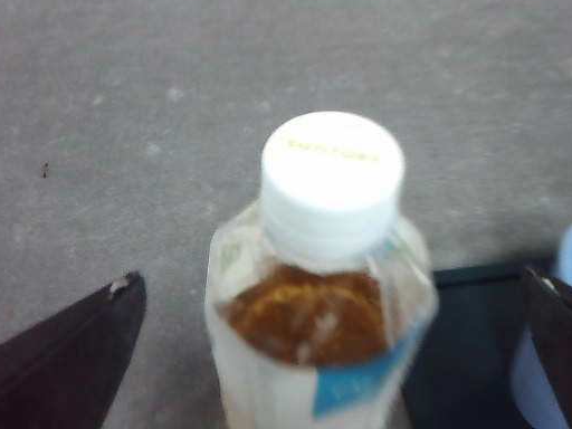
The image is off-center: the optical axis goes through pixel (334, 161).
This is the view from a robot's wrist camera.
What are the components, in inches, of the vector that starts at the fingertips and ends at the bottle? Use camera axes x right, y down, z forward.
[-0.1, 0.1, -0.3]
